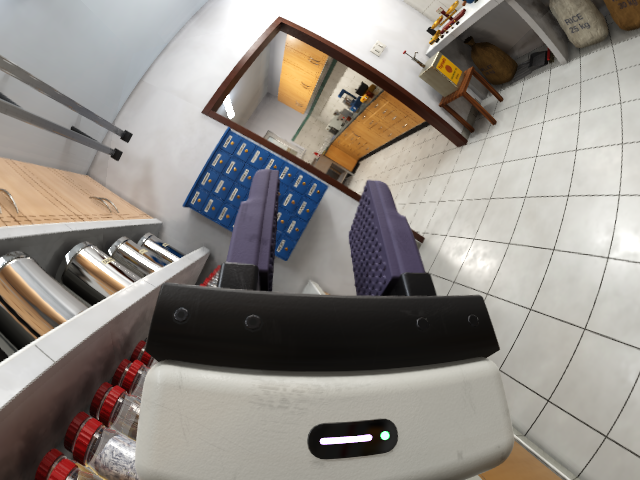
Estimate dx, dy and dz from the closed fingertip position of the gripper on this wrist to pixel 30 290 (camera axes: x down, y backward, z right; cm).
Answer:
(14.2, -27.5, -71.9)

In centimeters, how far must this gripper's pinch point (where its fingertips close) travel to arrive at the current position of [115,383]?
86.8

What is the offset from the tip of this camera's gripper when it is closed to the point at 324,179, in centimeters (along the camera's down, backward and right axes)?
(-45.1, -196.9, 3.6)

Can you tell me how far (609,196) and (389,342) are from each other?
159.9 cm

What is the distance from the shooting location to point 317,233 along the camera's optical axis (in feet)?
7.01

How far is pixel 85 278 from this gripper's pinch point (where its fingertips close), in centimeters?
105.7

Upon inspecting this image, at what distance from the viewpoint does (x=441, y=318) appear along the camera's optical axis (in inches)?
2.72

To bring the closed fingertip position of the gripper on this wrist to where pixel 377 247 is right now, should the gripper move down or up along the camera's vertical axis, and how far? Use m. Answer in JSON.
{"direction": "down", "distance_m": 0.019}

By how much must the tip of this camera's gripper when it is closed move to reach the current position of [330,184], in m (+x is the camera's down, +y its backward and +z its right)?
(-0.415, -1.982, 0.083)

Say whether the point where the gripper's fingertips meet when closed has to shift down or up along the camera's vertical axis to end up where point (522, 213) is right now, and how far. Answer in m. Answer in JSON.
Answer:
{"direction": "up", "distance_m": 0.147}

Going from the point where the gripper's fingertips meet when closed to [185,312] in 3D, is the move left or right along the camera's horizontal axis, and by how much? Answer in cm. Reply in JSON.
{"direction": "left", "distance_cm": 3.1}

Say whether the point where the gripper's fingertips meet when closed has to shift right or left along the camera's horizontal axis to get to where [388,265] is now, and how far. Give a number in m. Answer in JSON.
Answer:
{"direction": "right", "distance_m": 0.024}

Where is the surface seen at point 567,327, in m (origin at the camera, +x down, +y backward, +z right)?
(0.381, -0.817, 1.079)

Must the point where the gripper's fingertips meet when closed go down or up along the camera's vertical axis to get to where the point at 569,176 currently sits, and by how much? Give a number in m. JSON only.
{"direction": "up", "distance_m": 0.347}

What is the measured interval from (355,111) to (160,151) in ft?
11.97

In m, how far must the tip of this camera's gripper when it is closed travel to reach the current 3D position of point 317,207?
2.00

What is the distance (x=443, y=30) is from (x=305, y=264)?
2.54 metres

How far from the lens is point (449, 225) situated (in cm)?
206.7

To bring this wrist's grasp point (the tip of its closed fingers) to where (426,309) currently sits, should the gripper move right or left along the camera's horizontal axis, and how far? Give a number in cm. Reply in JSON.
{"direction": "right", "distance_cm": 3.0}

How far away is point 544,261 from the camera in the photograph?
109.5 cm
